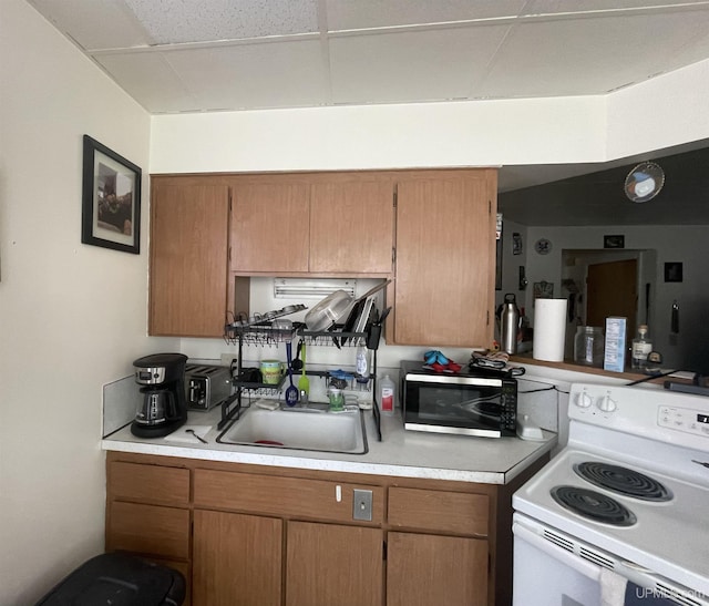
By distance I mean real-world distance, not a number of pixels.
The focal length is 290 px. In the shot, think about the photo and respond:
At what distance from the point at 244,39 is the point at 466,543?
6.83ft

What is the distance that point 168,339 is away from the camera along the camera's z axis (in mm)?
1753

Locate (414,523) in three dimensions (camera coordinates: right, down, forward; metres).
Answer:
(0.23, 0.85, 1.13)

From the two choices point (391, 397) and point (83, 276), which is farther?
point (391, 397)

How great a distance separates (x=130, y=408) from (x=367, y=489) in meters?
1.21

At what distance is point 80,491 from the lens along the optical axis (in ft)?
3.92

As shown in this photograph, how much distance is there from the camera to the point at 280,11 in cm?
99

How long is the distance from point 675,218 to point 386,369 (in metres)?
3.83

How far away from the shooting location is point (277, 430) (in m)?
1.60

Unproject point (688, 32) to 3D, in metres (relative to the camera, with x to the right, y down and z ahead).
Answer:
(1.19, -0.96, 1.04)

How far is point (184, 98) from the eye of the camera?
1.43 metres

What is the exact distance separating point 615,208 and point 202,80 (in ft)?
11.5

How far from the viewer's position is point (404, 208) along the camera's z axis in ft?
4.83

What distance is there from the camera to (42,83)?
1.04 metres

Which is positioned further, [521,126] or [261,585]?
[521,126]

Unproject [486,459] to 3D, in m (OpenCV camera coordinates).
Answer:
(0.54, 0.63, 1.18)

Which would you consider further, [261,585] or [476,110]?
[476,110]

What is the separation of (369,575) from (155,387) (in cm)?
121

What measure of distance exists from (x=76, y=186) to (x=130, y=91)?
1.94 feet

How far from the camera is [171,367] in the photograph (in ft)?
4.46

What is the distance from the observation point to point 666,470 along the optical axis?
110 cm
